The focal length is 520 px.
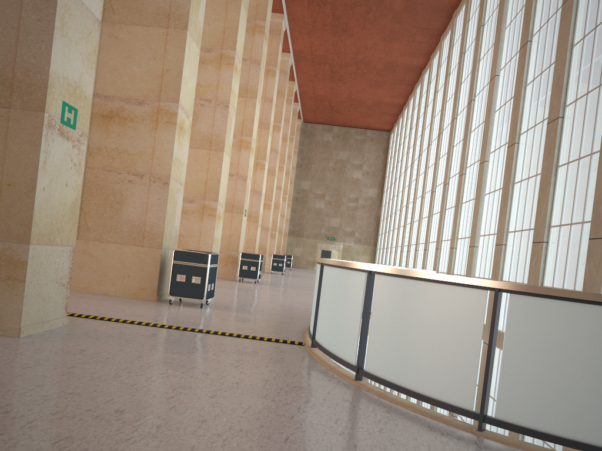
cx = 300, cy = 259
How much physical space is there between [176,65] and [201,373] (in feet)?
34.2

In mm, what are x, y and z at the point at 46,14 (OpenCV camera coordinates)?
(-3926, -3790, 8033)

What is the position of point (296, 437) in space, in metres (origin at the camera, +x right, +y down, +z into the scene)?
(-0.04, 1.76, 5.16)

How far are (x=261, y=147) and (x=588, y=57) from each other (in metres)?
23.3

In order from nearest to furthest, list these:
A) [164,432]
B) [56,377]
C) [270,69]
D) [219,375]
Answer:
[164,432] < [56,377] < [219,375] < [270,69]

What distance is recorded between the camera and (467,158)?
2444 centimetres

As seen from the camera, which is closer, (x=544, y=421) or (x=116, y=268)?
(x=544, y=421)

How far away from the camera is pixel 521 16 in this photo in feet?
62.8

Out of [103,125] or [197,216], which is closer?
[103,125]

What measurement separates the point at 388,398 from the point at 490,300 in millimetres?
12691

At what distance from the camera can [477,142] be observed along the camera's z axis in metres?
23.2

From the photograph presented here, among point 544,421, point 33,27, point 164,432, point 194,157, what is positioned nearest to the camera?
point 164,432

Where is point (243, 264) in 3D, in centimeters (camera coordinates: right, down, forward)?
(-295, 25, 2654)

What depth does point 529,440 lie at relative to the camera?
46.7ft

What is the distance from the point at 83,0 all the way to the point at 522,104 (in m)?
14.4

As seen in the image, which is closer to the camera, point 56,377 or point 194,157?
point 56,377

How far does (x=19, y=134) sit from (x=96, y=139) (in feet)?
23.0

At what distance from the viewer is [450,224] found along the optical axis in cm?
2639

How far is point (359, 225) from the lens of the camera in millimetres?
61541

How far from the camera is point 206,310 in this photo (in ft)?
45.4

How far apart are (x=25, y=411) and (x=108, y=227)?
10.5m

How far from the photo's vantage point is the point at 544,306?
18.6ft

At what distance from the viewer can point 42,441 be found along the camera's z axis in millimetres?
4345
